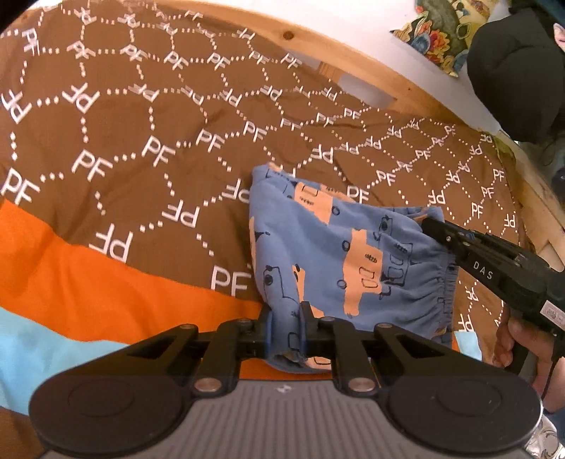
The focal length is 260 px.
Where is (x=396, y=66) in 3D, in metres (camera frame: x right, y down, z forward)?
(0.269, -0.433, 0.486)

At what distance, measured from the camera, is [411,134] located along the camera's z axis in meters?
0.471

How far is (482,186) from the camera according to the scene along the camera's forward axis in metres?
0.418

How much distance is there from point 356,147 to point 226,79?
238mm

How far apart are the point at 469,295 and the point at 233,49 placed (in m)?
0.544

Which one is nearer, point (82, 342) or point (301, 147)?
point (82, 342)

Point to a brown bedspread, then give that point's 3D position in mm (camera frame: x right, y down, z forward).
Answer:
(141,116), at (-148, -131, 217)

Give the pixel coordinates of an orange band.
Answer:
(88,282)

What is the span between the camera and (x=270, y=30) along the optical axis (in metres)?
0.372

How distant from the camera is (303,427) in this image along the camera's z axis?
0.151 ft

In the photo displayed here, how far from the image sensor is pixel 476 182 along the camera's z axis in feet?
1.382

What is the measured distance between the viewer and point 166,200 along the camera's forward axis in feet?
0.744

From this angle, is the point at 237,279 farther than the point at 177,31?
No

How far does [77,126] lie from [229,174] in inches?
6.87

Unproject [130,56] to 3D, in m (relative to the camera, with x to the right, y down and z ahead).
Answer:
(-0.185, -0.225, 0.211)

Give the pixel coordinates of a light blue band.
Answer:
(35,346)

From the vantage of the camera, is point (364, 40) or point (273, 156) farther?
point (364, 40)

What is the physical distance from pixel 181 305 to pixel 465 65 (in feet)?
2.754

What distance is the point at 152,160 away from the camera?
228 millimetres

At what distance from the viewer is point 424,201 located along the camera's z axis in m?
0.374
